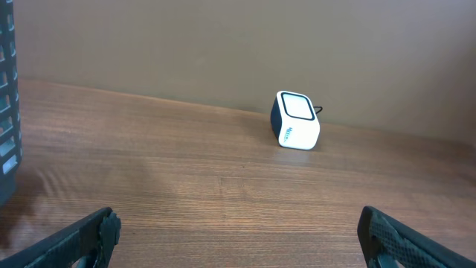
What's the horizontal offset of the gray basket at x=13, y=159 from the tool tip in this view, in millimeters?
241 mm to the left
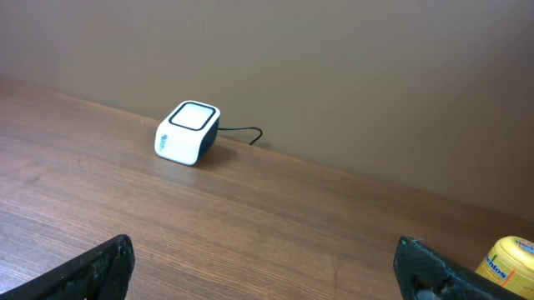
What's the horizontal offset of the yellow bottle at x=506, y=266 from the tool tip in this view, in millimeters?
276 mm to the right
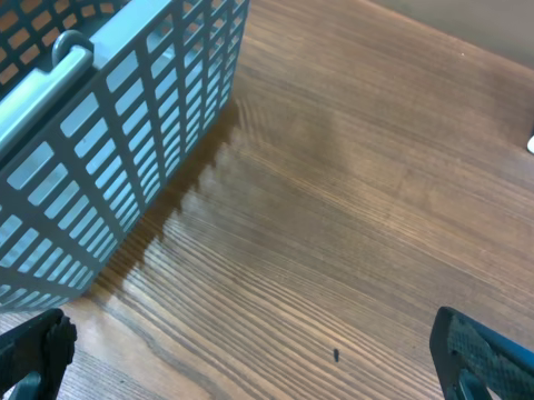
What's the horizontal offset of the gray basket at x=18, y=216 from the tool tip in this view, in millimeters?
123 mm to the left
